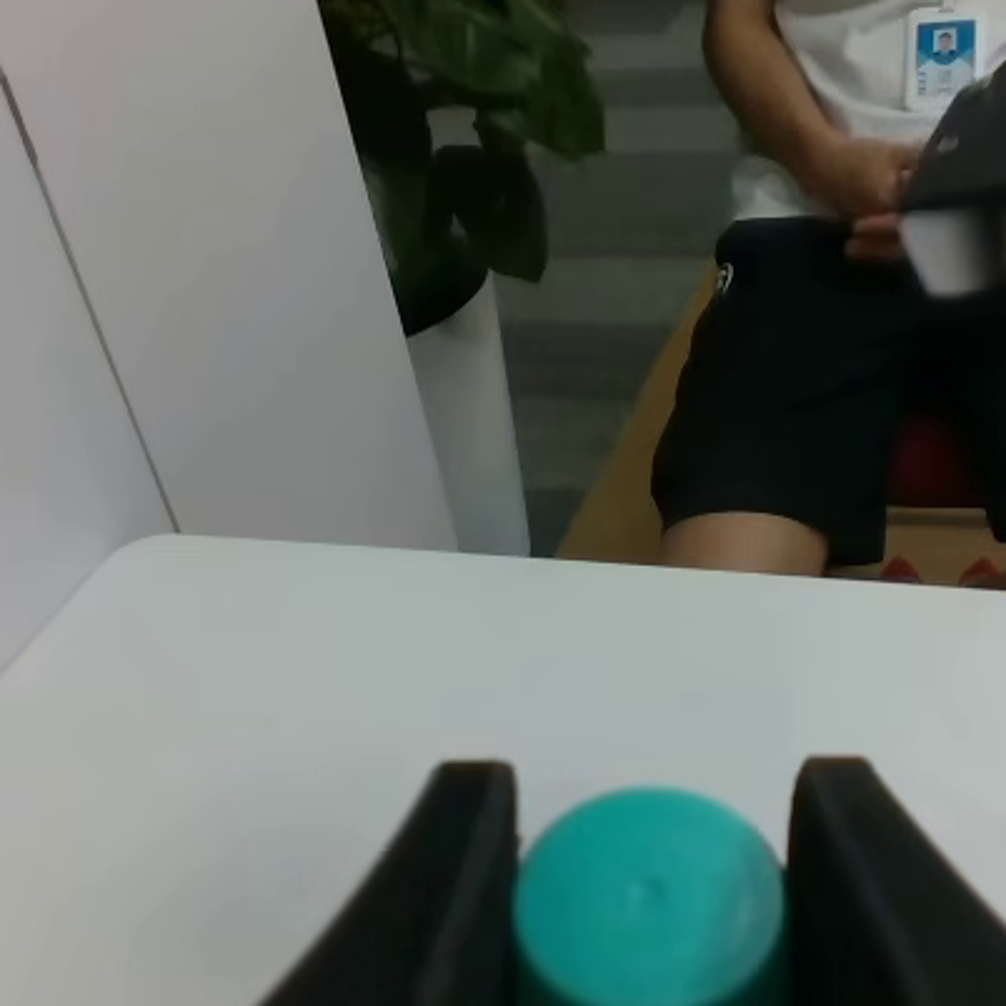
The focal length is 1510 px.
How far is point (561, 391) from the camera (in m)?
2.188
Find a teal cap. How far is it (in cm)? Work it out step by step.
Location: (649, 929)
Edges: (516, 938), (784, 938)
Size in the image = 784 - 516 = 268 px
Real size ≈ 1.9 cm
Depth = focal length * real size / size in the image = 1510 * 1.9 / 268 = 10.7 cm
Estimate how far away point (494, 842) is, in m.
0.106
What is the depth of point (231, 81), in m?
0.917
